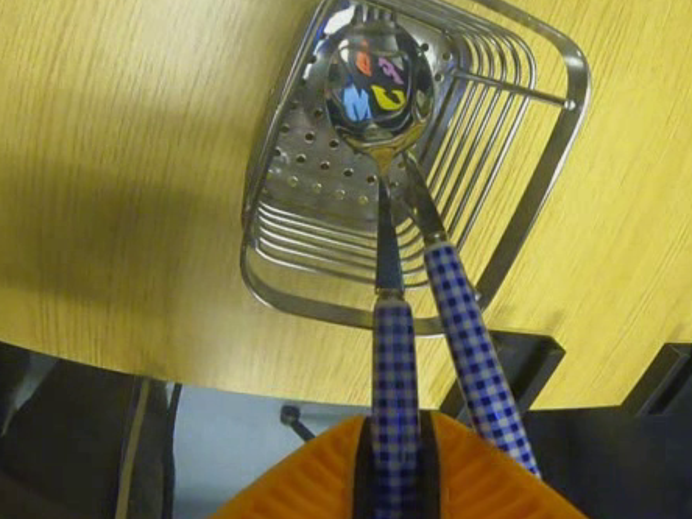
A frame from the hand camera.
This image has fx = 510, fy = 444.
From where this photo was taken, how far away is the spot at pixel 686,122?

24.4 cm

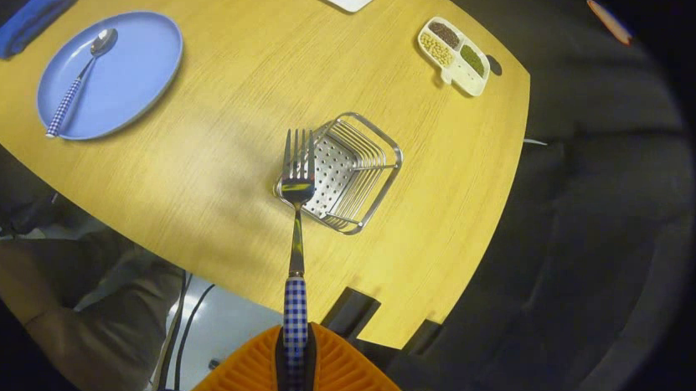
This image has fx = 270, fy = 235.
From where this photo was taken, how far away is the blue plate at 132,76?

22.0 cm

